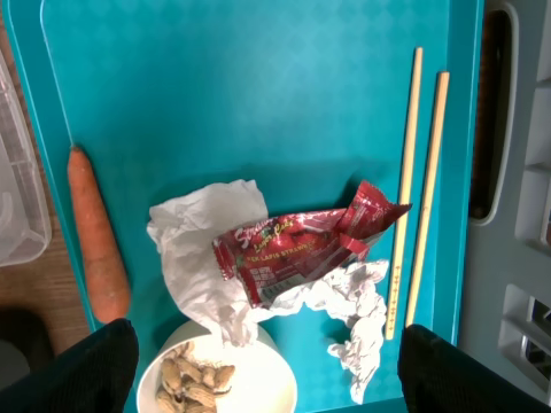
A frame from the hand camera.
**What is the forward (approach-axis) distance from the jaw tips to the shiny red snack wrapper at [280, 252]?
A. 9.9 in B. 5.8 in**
B

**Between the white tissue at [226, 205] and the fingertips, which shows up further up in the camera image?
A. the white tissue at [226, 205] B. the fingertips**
A

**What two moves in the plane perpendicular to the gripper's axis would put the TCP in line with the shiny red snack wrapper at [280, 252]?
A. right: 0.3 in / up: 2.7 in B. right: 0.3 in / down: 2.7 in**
B

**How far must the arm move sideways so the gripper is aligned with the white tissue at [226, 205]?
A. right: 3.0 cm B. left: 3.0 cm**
B

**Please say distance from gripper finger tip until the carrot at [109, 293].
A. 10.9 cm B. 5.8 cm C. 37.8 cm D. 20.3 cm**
D

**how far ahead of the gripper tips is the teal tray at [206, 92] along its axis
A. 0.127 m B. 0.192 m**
B

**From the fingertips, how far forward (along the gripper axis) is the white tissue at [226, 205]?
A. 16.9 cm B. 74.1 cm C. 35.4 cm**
A

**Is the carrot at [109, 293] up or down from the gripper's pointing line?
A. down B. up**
A

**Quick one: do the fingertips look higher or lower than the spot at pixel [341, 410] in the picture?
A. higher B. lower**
A

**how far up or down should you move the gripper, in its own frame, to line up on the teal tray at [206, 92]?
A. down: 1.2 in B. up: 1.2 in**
B

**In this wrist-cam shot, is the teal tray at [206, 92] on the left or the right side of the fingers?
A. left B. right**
A

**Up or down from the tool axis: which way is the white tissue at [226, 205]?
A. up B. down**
B

